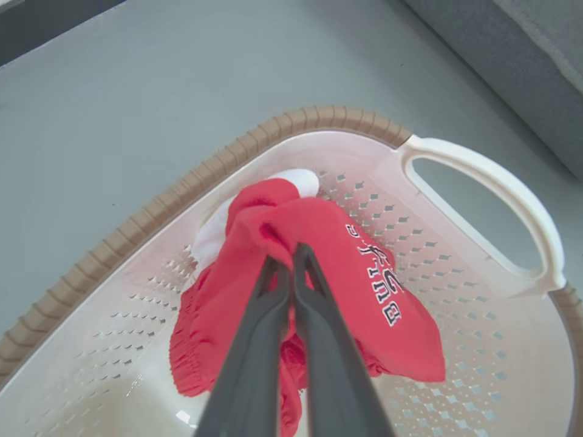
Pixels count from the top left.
Q1. Let me know the depth of point <268, 102>. Tell me briefly.
A1. Close to 12.6 inches.

Q2. Let me know the depth of point <574, 92>. Tell me briefly.
A2. Close to 9.5 inches.

Q3. Let me know the depth of point <377, 50>. Tell me briefly.
A3. Close to 14.6 inches.

Q4. Let me know the depth of point <470, 193>. Tell me briefly.
A4. Close to 13.9 inches.

Q5. Let me know the depth of point <203, 229>. Tell me briefly.
A5. Close to 6.1 inches.

Q6. Let me know the depth of point <350, 42>. Tell me briefly.
A6. Close to 14.4 inches.

Q7. Checking: how far is point <338, 37> from my camera right now? Tell me briefly.
A7. Approximately 14.4 inches.

